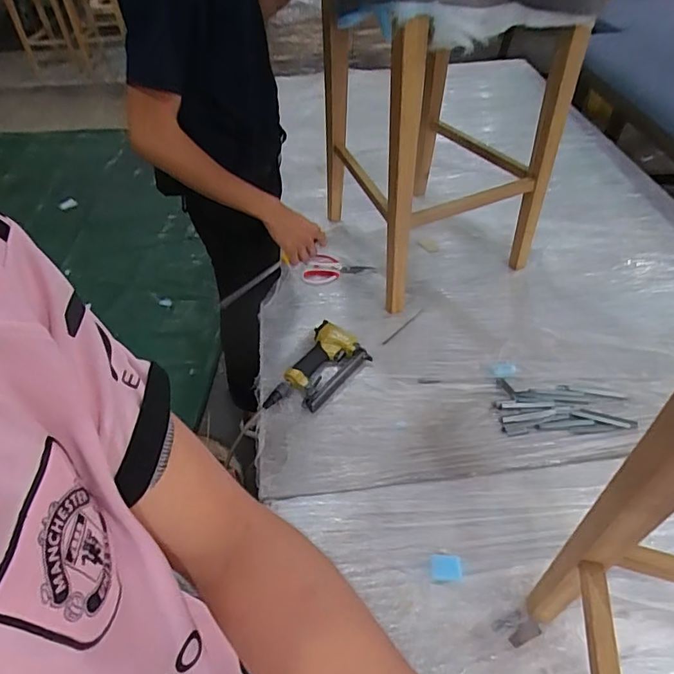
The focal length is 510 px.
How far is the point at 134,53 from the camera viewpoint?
0.893m

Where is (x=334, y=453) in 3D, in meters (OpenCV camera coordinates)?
(-0.004, 0.209, 0.910)

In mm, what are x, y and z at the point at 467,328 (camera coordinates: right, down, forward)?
(285, -19, 1106)

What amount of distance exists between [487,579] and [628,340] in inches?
23.75

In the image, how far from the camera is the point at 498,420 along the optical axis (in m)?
0.952

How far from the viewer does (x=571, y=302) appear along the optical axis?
118.3cm

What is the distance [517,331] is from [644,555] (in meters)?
0.603

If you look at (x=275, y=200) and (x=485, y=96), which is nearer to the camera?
(x=275, y=200)

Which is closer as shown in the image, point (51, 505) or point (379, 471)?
point (51, 505)

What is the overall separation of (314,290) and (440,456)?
20.74 inches

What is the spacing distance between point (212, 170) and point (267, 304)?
1.307 ft

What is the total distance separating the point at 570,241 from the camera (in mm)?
1332

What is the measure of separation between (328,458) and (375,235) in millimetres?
699

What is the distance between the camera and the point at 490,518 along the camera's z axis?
0.824 meters

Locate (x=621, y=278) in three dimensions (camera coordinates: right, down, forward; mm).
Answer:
(692, -142, 1228)

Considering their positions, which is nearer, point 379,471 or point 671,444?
point 671,444

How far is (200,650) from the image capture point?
1.049ft

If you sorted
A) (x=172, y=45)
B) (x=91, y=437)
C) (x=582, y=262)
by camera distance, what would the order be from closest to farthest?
(x=91, y=437) → (x=172, y=45) → (x=582, y=262)

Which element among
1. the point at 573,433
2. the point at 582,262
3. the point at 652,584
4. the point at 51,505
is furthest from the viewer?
the point at 582,262

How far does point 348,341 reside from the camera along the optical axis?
106.7cm

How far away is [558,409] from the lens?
3.160 ft

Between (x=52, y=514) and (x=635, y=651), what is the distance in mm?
793

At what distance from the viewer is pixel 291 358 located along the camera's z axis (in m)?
1.068
